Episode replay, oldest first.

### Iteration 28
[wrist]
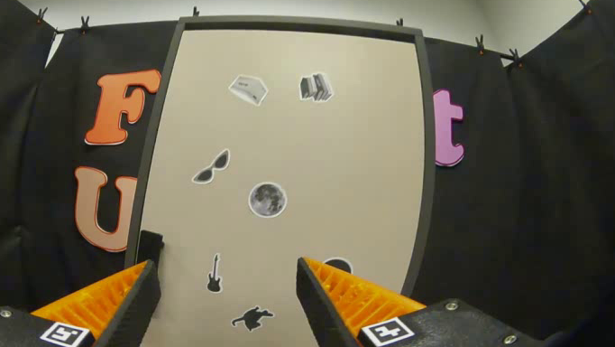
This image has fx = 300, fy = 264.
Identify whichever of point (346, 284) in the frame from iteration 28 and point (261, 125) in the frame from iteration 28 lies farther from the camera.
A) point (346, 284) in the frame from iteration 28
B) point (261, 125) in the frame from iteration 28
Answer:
B)

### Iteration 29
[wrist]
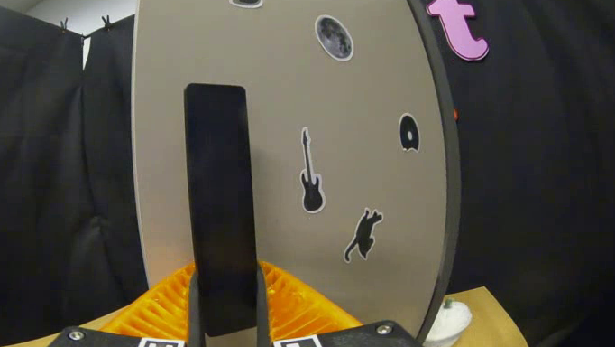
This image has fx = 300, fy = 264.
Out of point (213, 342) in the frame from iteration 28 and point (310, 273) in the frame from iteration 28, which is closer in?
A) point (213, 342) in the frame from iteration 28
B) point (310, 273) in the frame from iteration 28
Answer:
B)

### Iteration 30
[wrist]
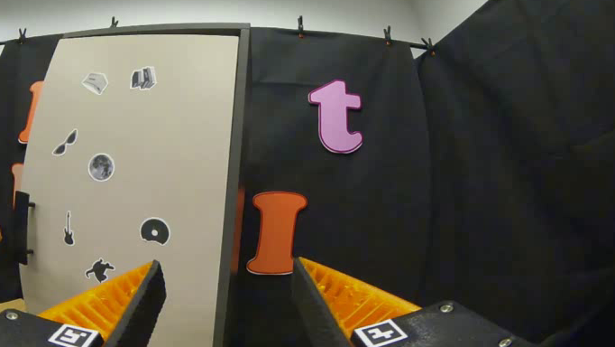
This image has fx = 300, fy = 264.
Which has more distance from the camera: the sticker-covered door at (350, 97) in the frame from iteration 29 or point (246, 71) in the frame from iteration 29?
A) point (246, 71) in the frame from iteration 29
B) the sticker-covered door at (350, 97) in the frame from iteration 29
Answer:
B)
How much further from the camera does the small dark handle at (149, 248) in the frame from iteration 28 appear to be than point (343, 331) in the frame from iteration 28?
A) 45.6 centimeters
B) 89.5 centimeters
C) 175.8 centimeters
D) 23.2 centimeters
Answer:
D)
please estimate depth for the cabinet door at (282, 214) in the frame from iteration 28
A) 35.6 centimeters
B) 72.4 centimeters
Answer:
A)
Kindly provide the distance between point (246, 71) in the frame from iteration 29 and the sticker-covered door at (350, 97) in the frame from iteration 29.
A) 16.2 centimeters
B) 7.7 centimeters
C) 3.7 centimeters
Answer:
B)
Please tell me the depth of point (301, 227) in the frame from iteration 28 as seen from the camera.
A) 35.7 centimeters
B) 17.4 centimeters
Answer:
A)
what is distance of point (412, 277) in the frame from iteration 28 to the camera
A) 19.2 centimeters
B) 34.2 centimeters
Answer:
B)
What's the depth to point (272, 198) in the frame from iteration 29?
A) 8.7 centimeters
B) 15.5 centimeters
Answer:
B)
